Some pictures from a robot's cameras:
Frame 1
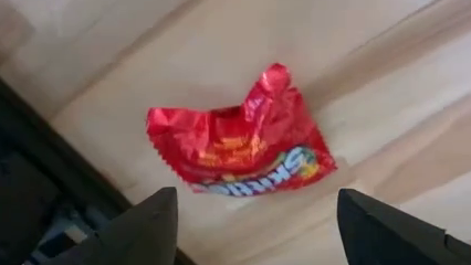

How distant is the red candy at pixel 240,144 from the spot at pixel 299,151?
It's about 29 millimeters.
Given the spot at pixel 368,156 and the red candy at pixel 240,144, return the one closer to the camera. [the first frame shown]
Pretty sure it's the red candy at pixel 240,144.
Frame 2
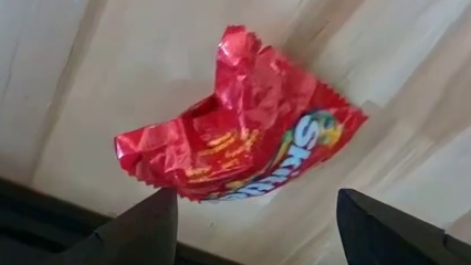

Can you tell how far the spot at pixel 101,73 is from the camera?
Roughly 127 millimeters.
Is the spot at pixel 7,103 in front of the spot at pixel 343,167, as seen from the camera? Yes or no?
yes
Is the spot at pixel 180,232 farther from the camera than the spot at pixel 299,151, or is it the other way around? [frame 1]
I'd go with the spot at pixel 180,232.
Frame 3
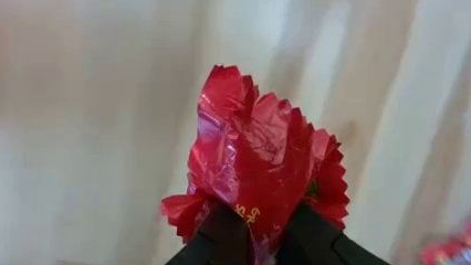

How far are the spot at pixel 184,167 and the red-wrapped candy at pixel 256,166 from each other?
I get 181 millimeters.
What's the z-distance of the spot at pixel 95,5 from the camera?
It's 236 millimeters away.
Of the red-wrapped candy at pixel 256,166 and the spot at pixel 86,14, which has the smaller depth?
The red-wrapped candy at pixel 256,166 is in front.
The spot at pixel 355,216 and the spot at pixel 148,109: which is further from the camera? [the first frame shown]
That would be the spot at pixel 148,109.
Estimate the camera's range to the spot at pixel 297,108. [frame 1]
The camera is 154 millimeters from the spot at pixel 297,108.
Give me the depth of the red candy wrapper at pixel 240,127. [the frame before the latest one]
That's 116 millimeters.
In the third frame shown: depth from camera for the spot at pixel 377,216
Roughly 279 millimeters.
